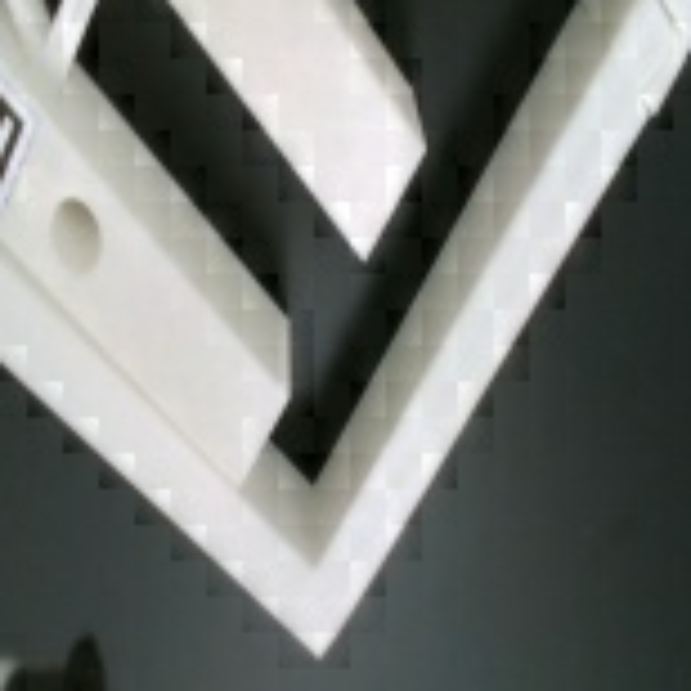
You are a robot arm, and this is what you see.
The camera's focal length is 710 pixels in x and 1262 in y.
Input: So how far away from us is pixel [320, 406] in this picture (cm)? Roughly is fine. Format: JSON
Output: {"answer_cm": 30}
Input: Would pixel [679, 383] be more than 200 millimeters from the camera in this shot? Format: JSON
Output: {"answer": true}
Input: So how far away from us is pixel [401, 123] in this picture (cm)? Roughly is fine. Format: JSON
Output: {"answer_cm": 23}
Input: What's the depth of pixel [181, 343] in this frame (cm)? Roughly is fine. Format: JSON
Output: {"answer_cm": 25}
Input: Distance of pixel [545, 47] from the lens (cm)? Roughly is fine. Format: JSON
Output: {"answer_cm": 26}
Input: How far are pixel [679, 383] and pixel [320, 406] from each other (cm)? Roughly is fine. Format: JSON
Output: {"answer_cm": 16}
